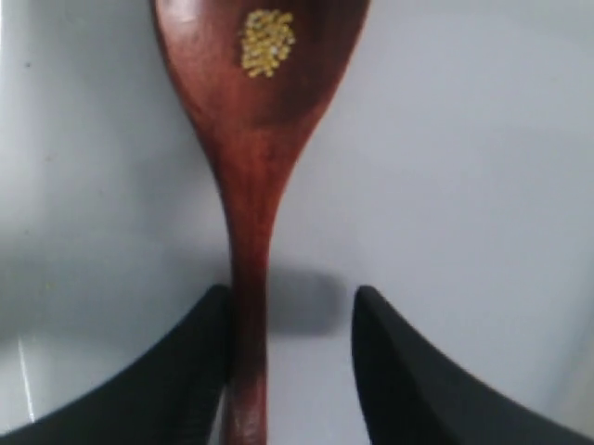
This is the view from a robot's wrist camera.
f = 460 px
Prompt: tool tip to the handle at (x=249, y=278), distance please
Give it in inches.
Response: 1.0

